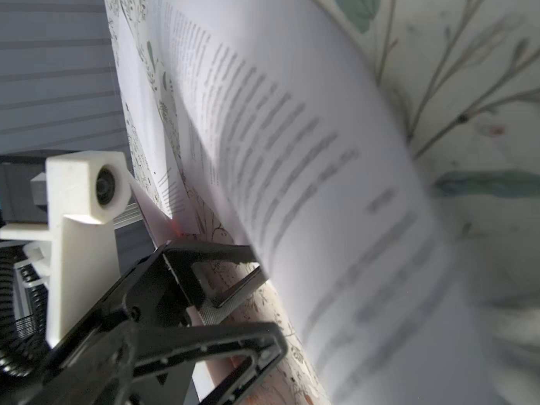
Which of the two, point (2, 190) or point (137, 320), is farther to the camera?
point (137, 320)

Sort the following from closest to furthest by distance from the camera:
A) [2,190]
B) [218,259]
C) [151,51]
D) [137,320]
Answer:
[2,190] < [137,320] < [218,259] < [151,51]

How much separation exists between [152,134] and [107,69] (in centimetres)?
25.2

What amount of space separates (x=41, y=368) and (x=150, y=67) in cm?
28.4

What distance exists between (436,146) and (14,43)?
0.614 meters

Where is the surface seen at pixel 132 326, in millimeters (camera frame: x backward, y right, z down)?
(-91, -47, 39)

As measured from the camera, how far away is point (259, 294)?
0.237 m

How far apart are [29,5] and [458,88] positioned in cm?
57.9

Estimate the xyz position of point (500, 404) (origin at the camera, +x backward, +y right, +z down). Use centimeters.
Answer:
(-6.3, 5.3, 4.3)

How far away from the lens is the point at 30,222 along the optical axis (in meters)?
0.125

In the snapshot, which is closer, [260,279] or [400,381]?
[400,381]

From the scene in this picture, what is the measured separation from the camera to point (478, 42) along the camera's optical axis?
0.062m

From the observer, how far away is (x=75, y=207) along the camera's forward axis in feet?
0.396

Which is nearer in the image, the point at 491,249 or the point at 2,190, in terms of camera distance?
the point at 491,249

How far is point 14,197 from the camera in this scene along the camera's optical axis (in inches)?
4.69

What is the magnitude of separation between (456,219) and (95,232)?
6.53 inches

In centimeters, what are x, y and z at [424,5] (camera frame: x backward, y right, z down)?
(-6.8, 4.2, -5.0)

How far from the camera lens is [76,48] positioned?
45.9 centimetres

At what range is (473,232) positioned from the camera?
7.8 centimetres

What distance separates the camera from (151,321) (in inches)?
6.07

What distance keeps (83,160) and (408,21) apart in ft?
0.449

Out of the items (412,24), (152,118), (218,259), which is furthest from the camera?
(152,118)

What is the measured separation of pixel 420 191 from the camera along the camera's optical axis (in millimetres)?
84
